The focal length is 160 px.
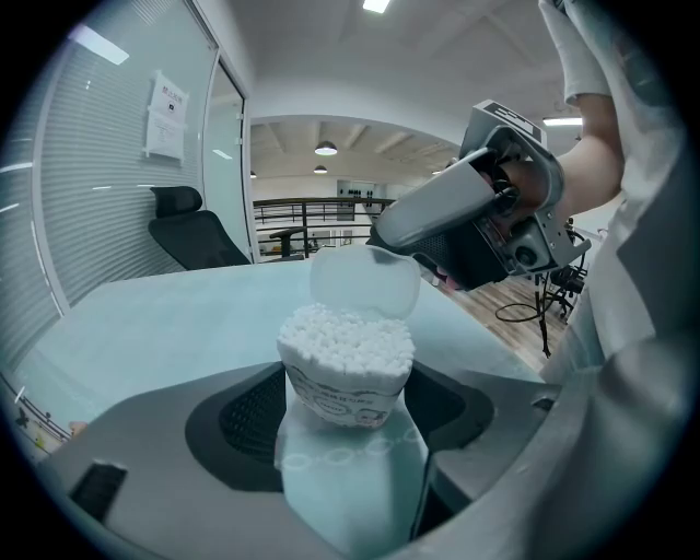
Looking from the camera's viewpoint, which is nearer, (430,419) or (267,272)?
(430,419)

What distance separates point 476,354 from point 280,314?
0.792 ft

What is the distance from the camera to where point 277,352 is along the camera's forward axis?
0.499 ft

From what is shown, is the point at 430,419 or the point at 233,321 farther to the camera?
the point at 233,321

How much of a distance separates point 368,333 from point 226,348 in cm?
16.5

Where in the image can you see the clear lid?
(365, 282)

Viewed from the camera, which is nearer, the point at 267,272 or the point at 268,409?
the point at 268,409

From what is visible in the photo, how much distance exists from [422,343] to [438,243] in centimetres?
11.2

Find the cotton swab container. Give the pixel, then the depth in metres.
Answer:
(345, 366), 0.071 metres

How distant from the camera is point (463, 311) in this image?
218 mm

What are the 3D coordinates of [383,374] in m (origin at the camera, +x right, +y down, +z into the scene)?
(0.016, 0.045, 0.071)

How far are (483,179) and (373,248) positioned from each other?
0.078 meters

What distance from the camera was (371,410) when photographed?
0.251 feet

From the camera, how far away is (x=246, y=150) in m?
1.565

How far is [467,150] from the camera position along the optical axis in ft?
0.358

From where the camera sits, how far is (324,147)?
316.6 centimetres

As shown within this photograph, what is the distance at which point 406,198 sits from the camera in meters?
0.085

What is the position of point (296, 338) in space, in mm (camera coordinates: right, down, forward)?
(-26, 29, 77)

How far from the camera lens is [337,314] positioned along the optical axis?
4.08 inches
